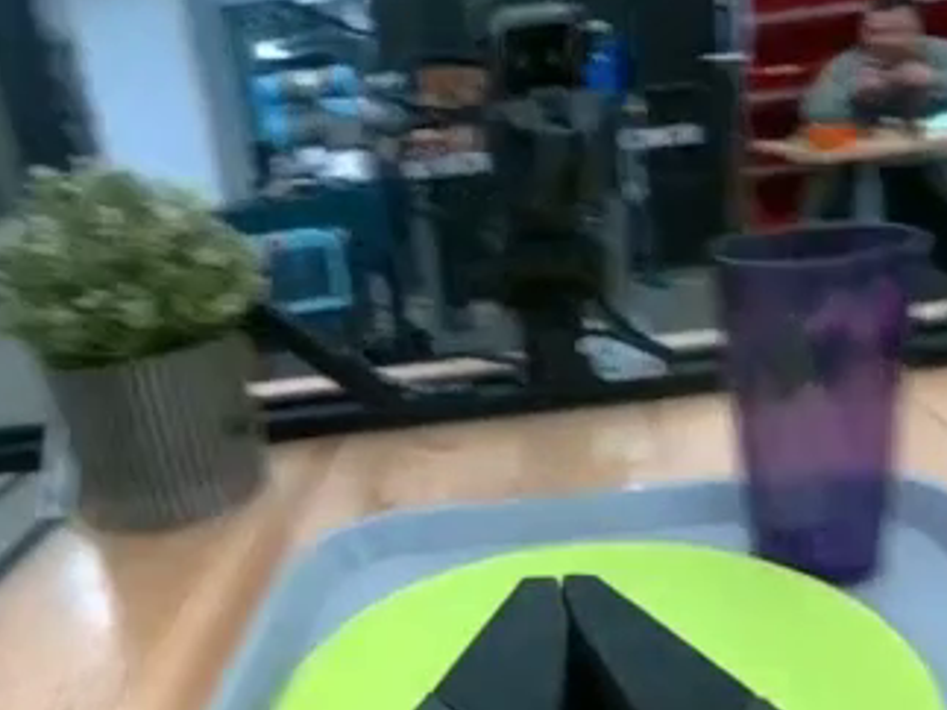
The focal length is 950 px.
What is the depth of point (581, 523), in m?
0.526
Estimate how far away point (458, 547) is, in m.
0.536
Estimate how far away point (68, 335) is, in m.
0.573
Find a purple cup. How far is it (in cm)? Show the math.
Location: (813, 280)
Endpoints: (727, 380), (895, 408)
Apparent span = √((895 - 727)² + (408 - 380)²) = 170 px
Actual span ≈ 7.2 cm
Distance = focal length · actual span / apparent span = 950 · 7.2 / 170 = 40.2 cm
